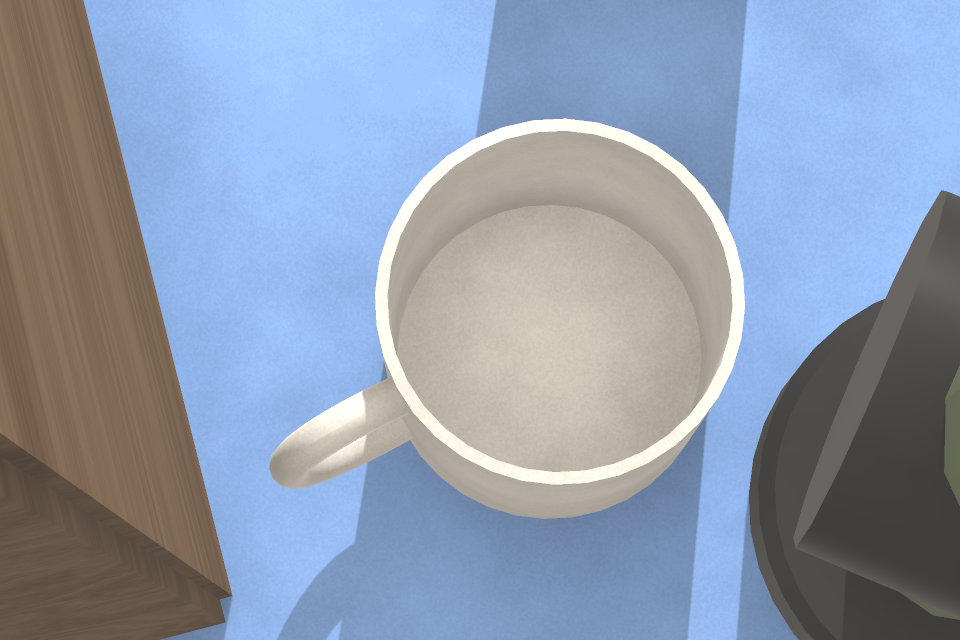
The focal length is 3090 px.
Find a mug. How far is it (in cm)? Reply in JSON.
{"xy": [542, 324], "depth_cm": 83.8}
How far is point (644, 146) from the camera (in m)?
0.744
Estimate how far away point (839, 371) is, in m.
0.805
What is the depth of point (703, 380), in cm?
81.4
